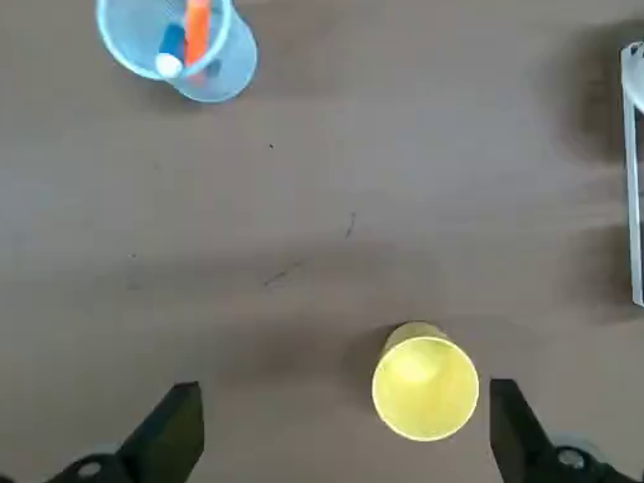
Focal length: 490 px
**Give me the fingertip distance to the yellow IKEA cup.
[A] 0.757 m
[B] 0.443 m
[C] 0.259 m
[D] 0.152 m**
C

